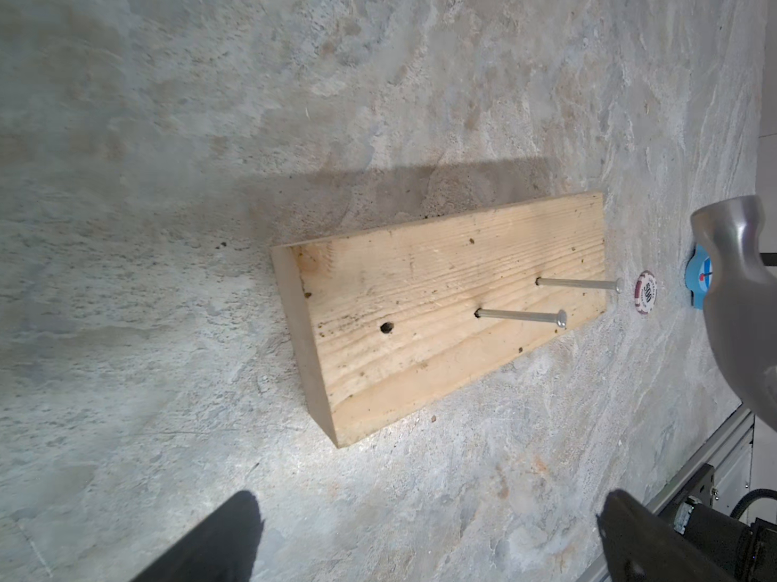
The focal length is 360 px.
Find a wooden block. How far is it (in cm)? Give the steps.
Location: (412, 276)
Edges: (435, 218), (465, 384)
Apparent size = sqrt((465 - 435)^2 + (384 - 218)^2) = 169 px
Actual size: about 7.7 cm
Depth = focal length * actual size / apparent size = 360 * 7.7 / 169 = 16.4 cm
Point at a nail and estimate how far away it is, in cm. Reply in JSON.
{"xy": [612, 285], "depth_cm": 20.1}
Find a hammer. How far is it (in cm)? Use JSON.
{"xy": [775, 322], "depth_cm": 13.2}
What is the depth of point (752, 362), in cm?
13.8
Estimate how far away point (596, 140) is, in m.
0.288
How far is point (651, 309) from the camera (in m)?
0.365
